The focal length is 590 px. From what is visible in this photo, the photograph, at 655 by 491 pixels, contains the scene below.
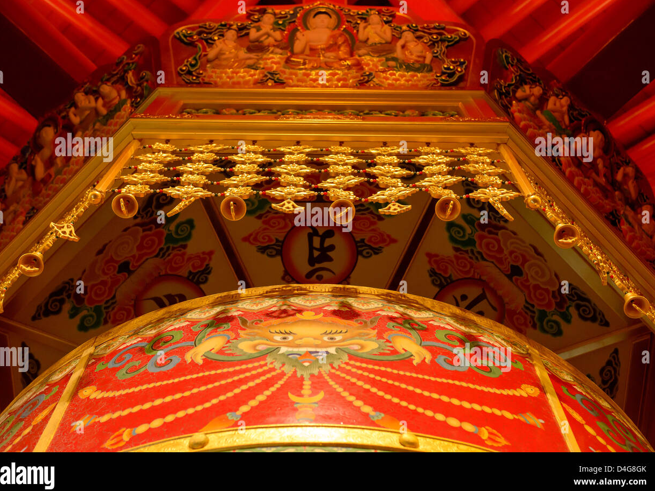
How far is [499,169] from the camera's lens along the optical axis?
84.6 inches

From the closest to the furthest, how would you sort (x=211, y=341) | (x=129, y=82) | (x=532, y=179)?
(x=211, y=341) < (x=532, y=179) < (x=129, y=82)

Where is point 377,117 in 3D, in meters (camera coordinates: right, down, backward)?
(0.22, -0.56, -2.54)

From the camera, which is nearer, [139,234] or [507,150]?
[507,150]

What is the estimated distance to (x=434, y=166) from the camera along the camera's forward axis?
217 centimetres

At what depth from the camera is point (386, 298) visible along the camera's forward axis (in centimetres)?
198

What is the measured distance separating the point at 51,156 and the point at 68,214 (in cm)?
49

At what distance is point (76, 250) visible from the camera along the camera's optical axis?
8.75ft

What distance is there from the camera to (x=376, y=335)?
1.62 m

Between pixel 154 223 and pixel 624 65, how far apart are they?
249 cm

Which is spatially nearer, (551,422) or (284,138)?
(551,422)

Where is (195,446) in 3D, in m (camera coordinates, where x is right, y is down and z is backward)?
(-0.26, 0.40, -1.17)

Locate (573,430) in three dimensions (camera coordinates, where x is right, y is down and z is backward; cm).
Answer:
(59, 44, -140)

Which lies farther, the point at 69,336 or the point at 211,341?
the point at 69,336

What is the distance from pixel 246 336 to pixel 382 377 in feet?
1.34

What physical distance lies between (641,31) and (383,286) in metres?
1.80

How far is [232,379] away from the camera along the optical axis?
4.59 feet

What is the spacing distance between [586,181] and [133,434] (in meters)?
1.95

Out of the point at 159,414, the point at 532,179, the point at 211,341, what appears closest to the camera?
the point at 159,414

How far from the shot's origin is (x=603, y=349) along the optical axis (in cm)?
268

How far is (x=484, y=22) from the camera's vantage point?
13.7 feet

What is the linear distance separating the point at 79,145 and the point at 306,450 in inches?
71.6

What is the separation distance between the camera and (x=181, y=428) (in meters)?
1.24
